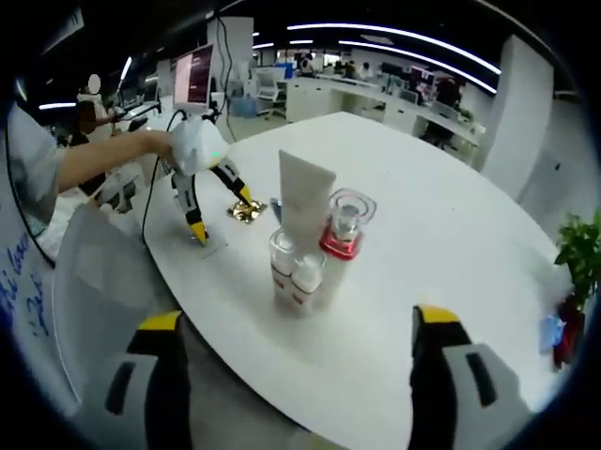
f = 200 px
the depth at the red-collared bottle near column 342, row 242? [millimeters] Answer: 171 millimeters
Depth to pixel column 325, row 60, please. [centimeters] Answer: 371.9 centimeters
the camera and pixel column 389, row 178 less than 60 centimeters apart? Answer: yes
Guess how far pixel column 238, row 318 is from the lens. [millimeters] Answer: 237 millimeters
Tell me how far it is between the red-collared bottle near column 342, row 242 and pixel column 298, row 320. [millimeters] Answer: 137 millimeters
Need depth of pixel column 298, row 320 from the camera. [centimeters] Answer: 24.1 centimeters
